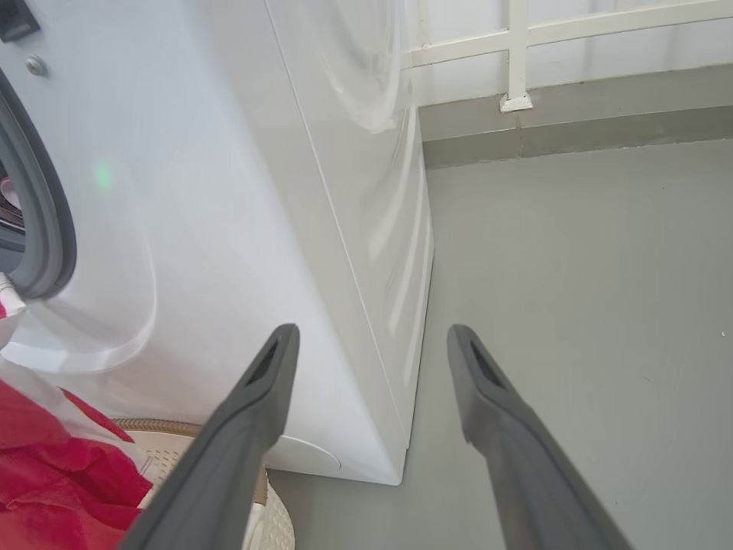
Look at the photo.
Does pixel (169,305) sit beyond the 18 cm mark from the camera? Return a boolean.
True
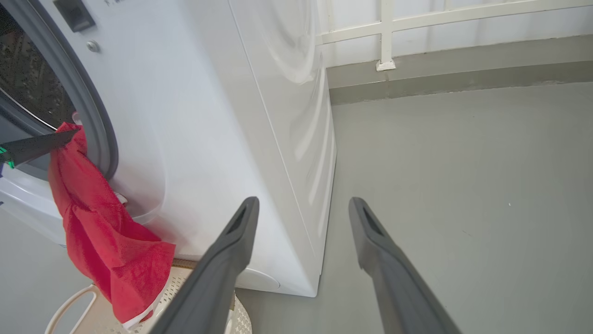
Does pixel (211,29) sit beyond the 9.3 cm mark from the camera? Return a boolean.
True
